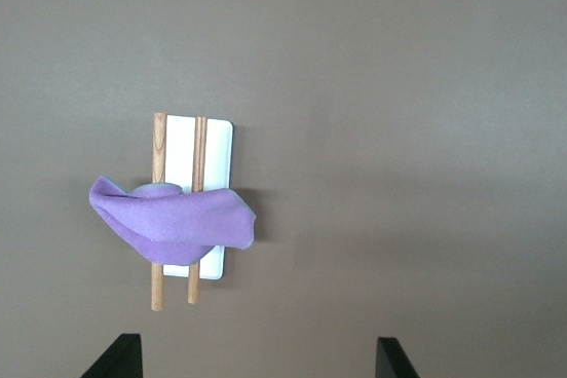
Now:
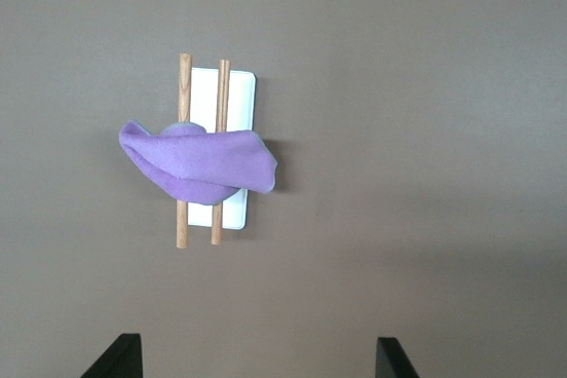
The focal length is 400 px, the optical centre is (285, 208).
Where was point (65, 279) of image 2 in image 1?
[31, 332]
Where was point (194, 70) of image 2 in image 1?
[169, 120]
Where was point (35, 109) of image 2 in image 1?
out of view
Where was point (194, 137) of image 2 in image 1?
[170, 199]
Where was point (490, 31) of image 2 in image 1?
[467, 83]
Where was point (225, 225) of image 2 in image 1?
[202, 276]
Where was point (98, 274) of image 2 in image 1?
[67, 326]
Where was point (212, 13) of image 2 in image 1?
[187, 60]
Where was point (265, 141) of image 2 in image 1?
[243, 194]
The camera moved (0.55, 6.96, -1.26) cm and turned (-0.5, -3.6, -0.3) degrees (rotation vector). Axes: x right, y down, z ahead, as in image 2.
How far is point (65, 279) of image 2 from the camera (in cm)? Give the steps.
In image 1: (31, 332)
Lens distortion: small
With the camera's turn undone = (31, 332) rotated by (0.5, 3.6, 0.3) degrees = (65, 323)
Disparity in y = 323 - 279 = 44 px
Pixels from centre = 323 - 208 = 115 px
Depth = (focal length * move down - pixels from centre * move ahead) / disparity = (400 * 6.96 - 115 * (-1.26)) / 44 = (2784 - (-144.9)) / 44 = 2928.9 / 44 = 66.6 cm
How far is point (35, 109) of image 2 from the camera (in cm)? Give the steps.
In image 1: out of view, so can't triangulate
Estimated depth: about 62.3 cm
